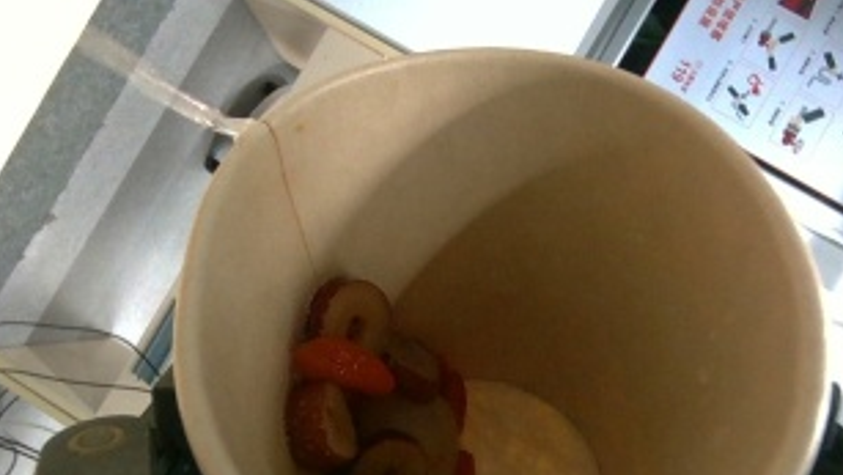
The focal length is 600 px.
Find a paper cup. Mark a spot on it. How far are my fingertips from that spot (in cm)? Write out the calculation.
Where the fingertips would meet: at (463, 317), depth ≈ 11.2 cm
Paper cup: at (487, 179), depth ≈ 12.1 cm
Ahead = object depth − fingertip depth = 12.1 − 11.2 = 0.9 cm
Right of the fingertips ≈ 0.6 cm
Down from the fingertips ≈ -2.7 cm
Total distance = √(ahead² + right² + down²) = √(0.9² + 0.6² + (-2.7)²) = 2.9 cm
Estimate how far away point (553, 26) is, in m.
1.423
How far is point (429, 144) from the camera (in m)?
0.110
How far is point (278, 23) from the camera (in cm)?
168.7
